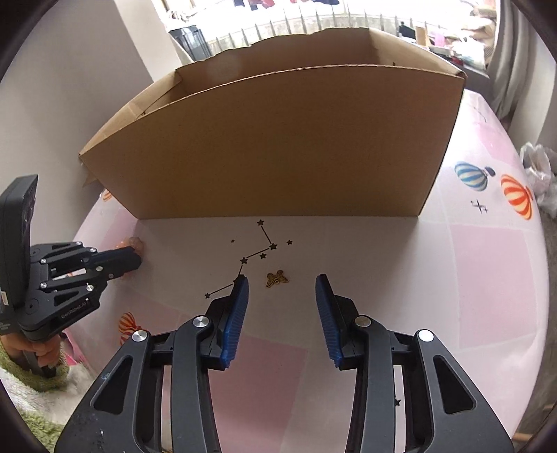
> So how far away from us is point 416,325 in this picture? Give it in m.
Somewhere near 0.102 meters.
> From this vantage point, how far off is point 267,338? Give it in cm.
Looks like 12.1 centimeters.
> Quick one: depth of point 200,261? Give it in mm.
Its depth is about 165 millimeters.
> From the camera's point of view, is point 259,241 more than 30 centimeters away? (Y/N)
N
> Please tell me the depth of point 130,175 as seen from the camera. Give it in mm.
149 millimeters, roughly.
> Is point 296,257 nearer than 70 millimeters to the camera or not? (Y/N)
N
